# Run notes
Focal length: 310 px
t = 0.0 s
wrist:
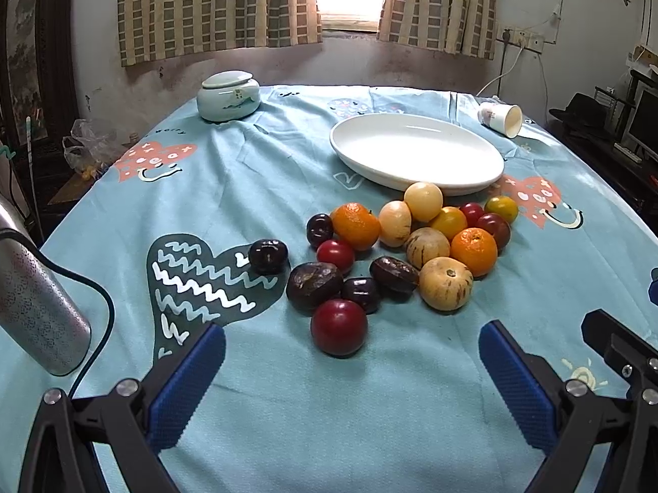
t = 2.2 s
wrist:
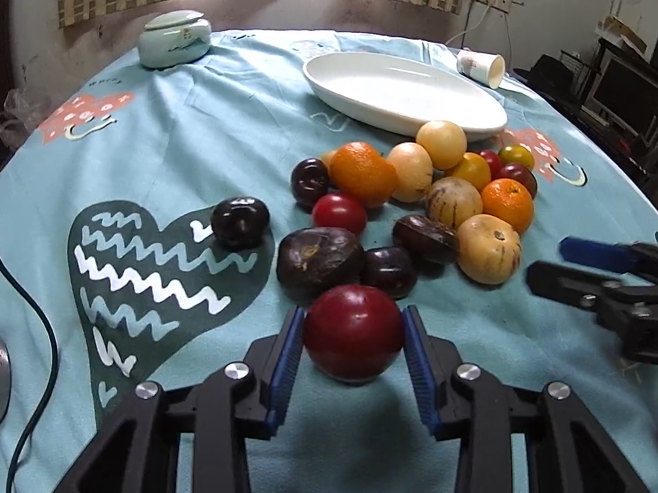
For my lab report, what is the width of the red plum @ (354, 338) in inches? 1.5 inches
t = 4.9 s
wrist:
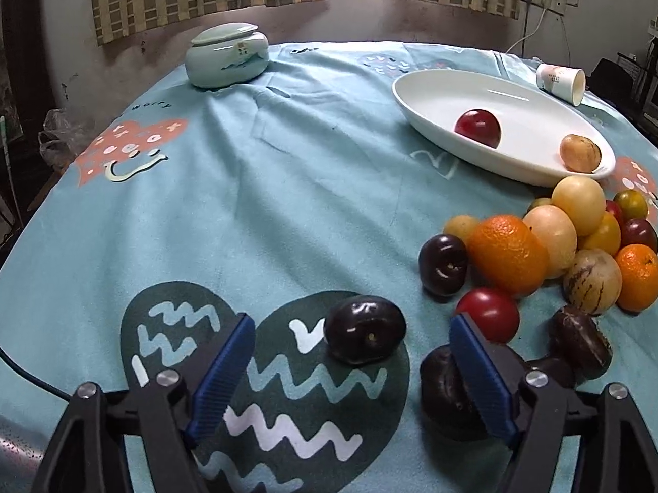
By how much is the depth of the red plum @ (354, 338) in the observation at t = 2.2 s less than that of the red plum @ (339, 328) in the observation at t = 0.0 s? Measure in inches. 3.7 inches
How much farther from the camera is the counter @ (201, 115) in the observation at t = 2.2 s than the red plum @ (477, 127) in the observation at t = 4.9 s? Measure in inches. 1.5 inches
